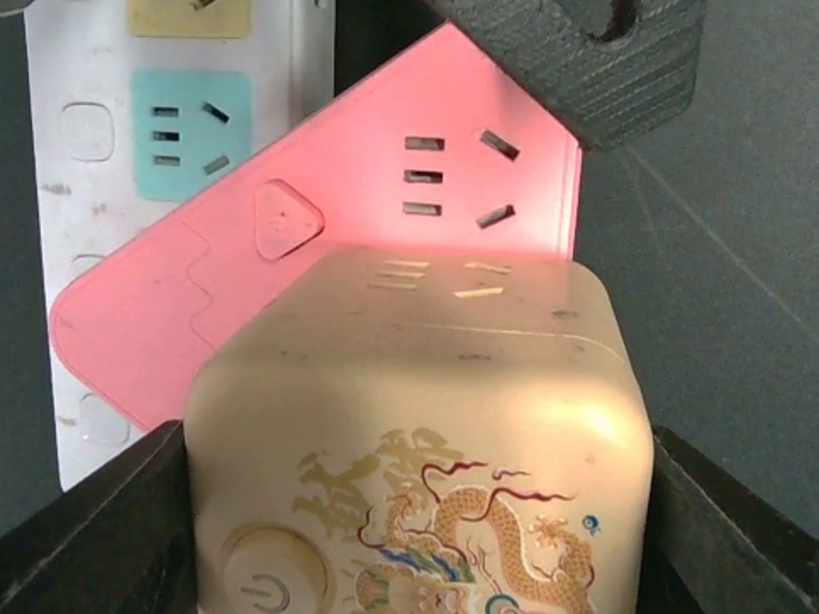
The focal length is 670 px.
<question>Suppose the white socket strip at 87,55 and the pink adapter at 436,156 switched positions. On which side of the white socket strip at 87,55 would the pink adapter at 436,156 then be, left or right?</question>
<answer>left</answer>
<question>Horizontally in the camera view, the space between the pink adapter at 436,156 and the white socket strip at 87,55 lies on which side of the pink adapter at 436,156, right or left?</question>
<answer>left</answer>
